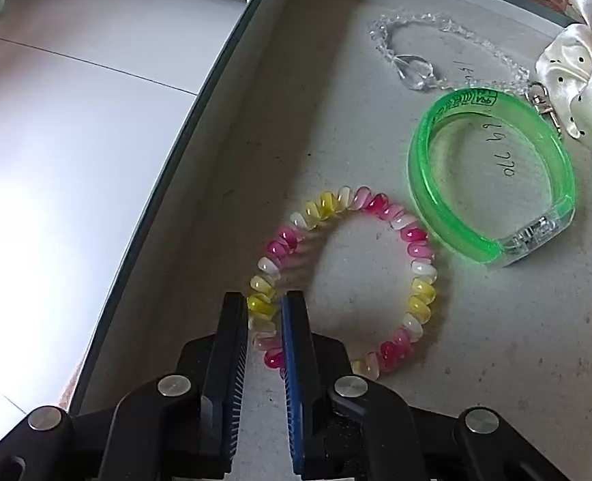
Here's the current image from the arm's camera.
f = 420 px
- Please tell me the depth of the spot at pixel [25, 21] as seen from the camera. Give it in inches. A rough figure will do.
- 36 in.
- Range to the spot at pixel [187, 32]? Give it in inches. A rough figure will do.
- 35 in.
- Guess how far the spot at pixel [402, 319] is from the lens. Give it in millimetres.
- 147 mm.
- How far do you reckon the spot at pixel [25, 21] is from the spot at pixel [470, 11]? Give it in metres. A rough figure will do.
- 1.26 m.
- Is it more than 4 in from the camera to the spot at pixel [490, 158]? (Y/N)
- Y.
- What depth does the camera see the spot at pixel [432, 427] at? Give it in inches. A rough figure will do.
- 3 in.
